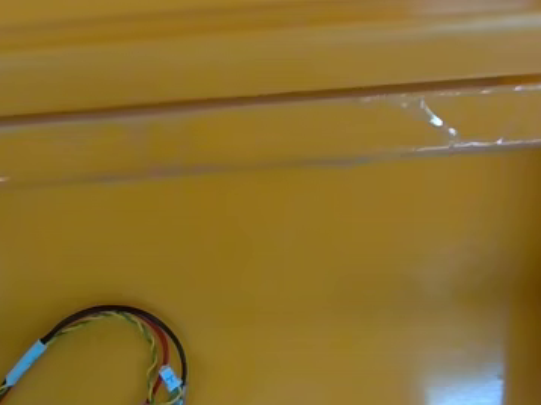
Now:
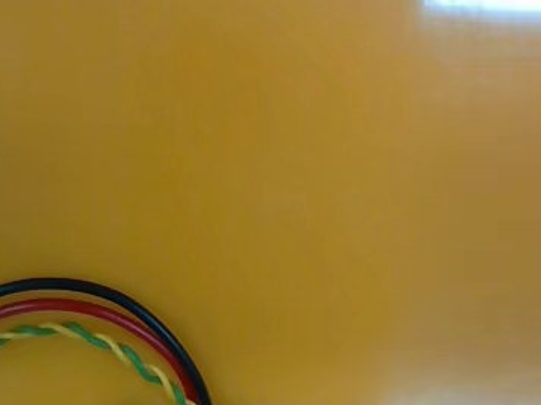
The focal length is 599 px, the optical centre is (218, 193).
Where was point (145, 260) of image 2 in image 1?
[123, 297]
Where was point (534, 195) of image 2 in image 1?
[291, 253]
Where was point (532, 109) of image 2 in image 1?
[283, 218]
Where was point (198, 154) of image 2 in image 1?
[139, 252]
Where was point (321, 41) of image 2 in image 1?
[184, 201]
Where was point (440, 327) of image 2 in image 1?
[259, 313]
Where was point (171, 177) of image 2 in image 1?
[129, 262]
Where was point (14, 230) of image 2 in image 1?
[65, 290]
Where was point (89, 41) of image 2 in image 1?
[87, 212]
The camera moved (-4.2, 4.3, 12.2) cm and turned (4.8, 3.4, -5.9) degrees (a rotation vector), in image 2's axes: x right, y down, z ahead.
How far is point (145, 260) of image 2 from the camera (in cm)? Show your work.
In image 1: (123, 297)
Lens distortion: small
Corrected for the turn = (123, 297) rotated by (-4.8, -3.4, 5.9) degrees = (71, 338)
Parallax in y = 338 - 260 = 78 px
Pixels from centre = 338 - 193 = 145 px
Depth = (focal length × move down - pixels from centre × move ahead) / parallax = (599 × 4.3 - 145 × 12.2) / 78 = (2575.7 - 1769) / 78 = 806.7 / 78 = 10.3 cm
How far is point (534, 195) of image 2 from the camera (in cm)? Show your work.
In image 1: (291, 253)
Lens distortion: small
Corrected for the turn = (291, 253) rotated by (-4.8, -3.4, 5.9) degrees = (247, 309)
Parallax in x = 247 - 534 = -287 px
Pixels from centre = 247 - 218 = 29 px
Depth = (focal length × move right - pixels from centre × move ahead) / parallax = (599 × (-4.2) - 29 × 12.2) / (-287) = (-2515.8 - 353.8) / (-287) = -2869.6 / (-287) = 10.0 cm
